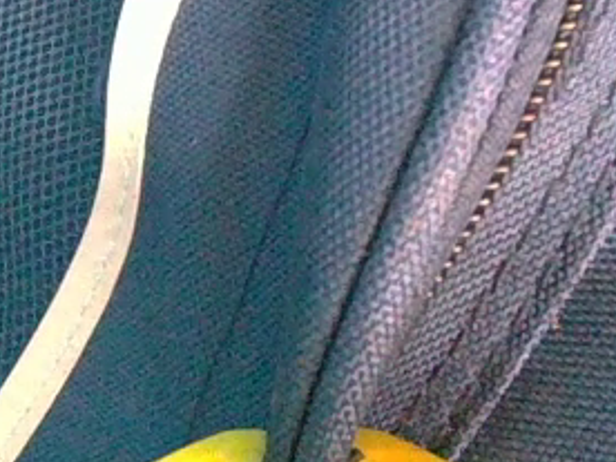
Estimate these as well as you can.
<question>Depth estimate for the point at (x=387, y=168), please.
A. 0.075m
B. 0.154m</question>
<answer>A</answer>
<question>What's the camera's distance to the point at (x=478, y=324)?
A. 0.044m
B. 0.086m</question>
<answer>B</answer>
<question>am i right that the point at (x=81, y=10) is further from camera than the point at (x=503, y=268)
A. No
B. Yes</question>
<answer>B</answer>
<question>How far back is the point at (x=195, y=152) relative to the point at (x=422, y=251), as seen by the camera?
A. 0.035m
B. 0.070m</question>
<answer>A</answer>
